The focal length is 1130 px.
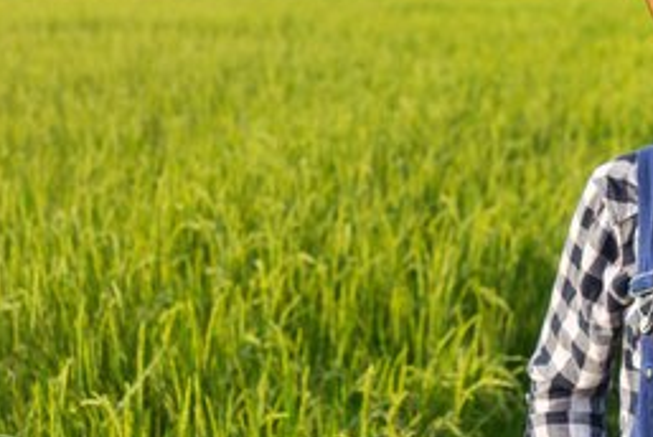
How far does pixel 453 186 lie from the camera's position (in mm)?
3820

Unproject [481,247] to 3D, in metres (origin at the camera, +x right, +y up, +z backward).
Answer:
(0.42, -0.08, -3.02)

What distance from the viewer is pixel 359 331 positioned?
270 centimetres

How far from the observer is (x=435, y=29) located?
12.7 metres

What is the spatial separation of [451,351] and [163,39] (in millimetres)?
9697

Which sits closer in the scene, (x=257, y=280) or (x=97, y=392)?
(x=97, y=392)

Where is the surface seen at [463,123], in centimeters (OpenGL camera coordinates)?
(68, 47, -549)

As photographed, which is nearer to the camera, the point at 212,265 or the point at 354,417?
the point at 354,417

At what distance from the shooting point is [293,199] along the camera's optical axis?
365 centimetres

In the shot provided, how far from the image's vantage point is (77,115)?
6.15m

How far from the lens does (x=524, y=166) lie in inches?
179

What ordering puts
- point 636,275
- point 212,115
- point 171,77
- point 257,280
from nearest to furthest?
1. point 636,275
2. point 257,280
3. point 212,115
4. point 171,77

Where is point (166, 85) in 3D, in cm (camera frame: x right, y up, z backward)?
(-107, 91, -774)

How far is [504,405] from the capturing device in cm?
235

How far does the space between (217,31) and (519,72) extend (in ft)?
18.5

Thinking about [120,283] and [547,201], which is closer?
[120,283]

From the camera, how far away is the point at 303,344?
256cm

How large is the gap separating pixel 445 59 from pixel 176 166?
507 centimetres

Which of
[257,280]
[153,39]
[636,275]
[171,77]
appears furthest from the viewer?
[153,39]

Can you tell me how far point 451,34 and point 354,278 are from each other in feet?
31.1

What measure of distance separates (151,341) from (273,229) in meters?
0.72

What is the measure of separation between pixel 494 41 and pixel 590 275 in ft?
32.1

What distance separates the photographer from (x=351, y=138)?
482 centimetres
